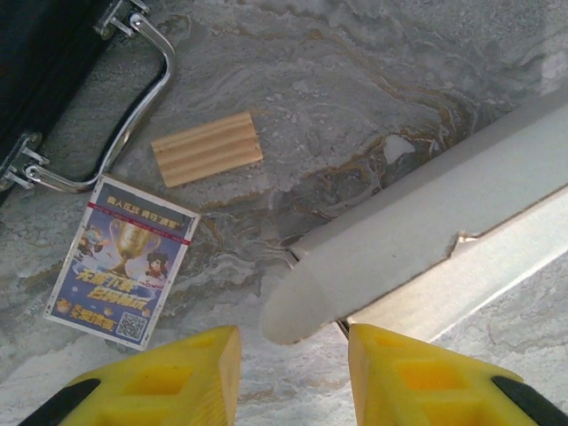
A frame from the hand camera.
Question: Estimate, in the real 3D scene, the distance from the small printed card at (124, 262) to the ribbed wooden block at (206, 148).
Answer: Close to 8 centimetres.

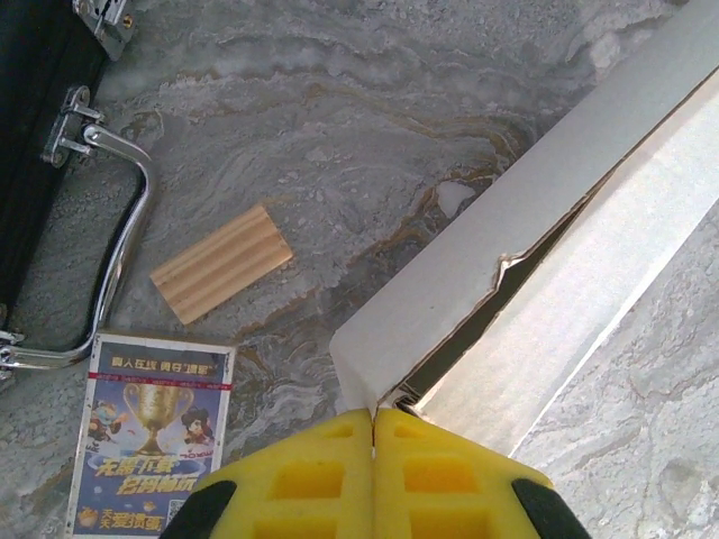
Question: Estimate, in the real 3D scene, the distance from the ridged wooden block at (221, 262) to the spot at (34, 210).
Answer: Close to 8 centimetres.

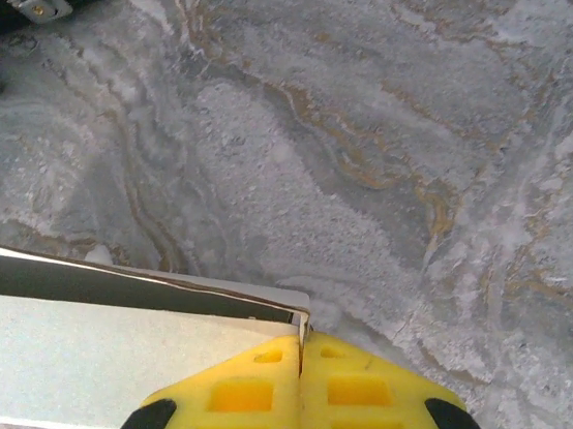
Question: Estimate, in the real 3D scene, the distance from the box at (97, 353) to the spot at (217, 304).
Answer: Close to 3 centimetres.

